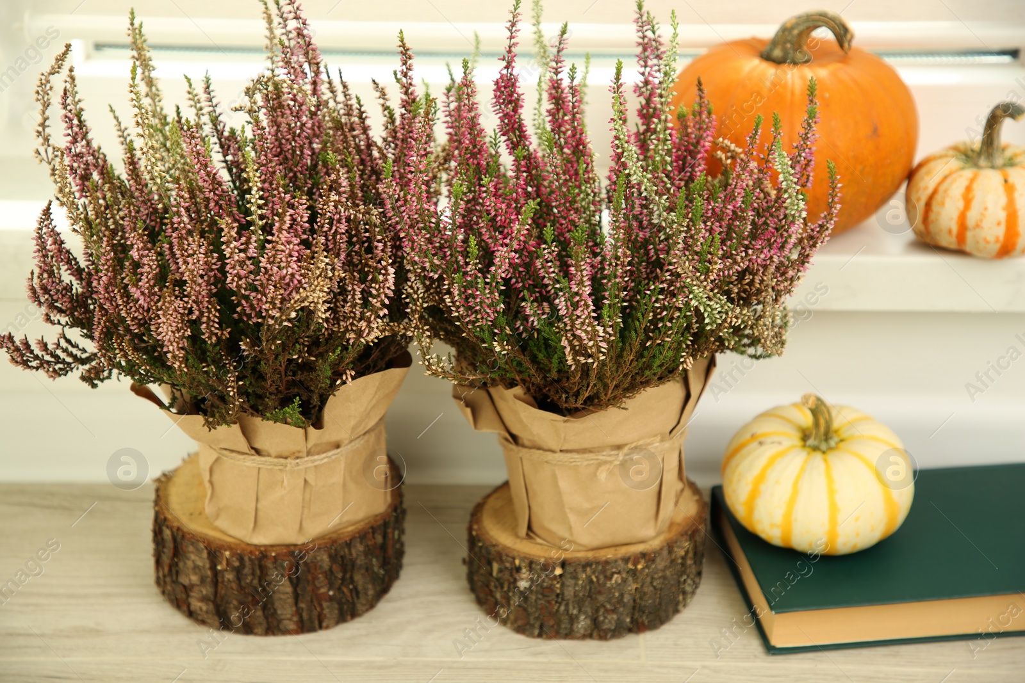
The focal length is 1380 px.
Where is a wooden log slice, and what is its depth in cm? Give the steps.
Location: (268, 570)
Opposite edges: (155, 552), (394, 578)
Size in the image = sqrt((394 - 155)^2 + (578 - 552)^2) = 240 px
Physical size: about 13.9 cm
Distance from the camera = focal length * physical size / size in the image = 1380 * 13.9 / 240 = 79.9 cm
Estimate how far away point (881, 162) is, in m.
0.839
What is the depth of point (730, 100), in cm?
82.8
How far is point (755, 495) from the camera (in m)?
0.813
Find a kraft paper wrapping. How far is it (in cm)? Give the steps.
Location: (293, 481)
Opposite edges: (207, 505), (384, 431)
Size in the image = sqrt((384 - 207)^2 + (505 - 431)^2) = 192 px
Physical size: about 10.7 cm
Distance from the camera = focal length * physical size / size in the image = 1380 * 10.7 / 192 = 76.9 cm
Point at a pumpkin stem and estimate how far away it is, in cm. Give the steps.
Location: (799, 35)
Opposite edges: (762, 53), (845, 22)
Size in the image = sqrt((845 - 762)^2 + (53 - 22)^2) = 89 px
Physical size: about 5.4 cm
Distance from the camera = focal length * physical size / size in the image = 1380 * 5.4 / 89 = 83.7 cm
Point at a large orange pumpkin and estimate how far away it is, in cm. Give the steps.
Location: (843, 97)
Opposite edges: (712, 48), (910, 165)
Size in the image = sqrt((910 - 712)^2 + (165 - 48)^2) = 230 px
Physical size: about 14.0 cm
Distance from the camera = focal length * physical size / size in the image = 1380 * 14.0 / 230 = 84.0 cm
